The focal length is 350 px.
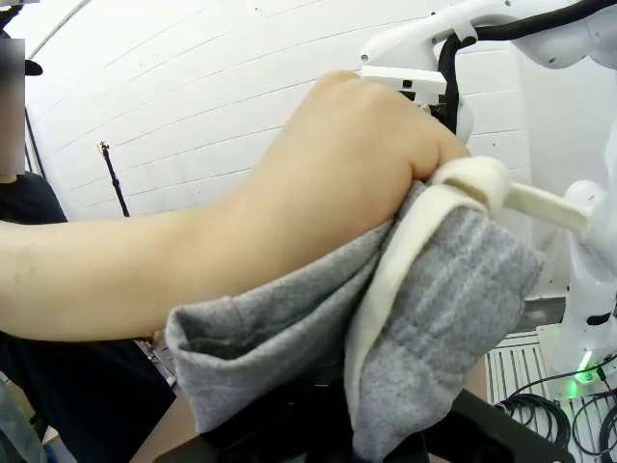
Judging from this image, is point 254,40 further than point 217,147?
No

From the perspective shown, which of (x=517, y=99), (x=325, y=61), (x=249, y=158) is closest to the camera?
(x=517, y=99)

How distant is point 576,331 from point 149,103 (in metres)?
2.29

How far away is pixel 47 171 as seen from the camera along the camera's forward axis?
2504 mm

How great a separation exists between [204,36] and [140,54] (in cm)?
49.1

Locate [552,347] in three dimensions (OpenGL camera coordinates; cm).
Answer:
(56.3, -25.6, -63.0)

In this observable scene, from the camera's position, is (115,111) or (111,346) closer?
(111,346)

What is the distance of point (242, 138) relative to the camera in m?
1.85

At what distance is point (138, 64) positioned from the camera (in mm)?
1814

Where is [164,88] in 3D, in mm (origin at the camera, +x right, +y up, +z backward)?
(-859, 888, -1849)

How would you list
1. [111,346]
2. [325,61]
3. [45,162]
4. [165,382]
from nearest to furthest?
[111,346], [165,382], [325,61], [45,162]

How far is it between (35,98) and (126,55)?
1269 mm

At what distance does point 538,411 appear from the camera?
1.726ft

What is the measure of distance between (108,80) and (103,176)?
2.407ft

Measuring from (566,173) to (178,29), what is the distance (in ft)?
7.26

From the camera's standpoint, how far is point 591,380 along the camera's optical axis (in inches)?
19.90

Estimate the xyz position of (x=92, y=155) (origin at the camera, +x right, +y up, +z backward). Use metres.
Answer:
(-1.634, 0.609, -2.253)

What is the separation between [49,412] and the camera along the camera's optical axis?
41.4 cm

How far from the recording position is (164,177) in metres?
2.13

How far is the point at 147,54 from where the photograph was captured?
1768mm

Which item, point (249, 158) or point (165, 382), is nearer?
point (165, 382)

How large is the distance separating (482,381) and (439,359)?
0.56 m

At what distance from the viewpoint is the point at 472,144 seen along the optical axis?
1.51 m
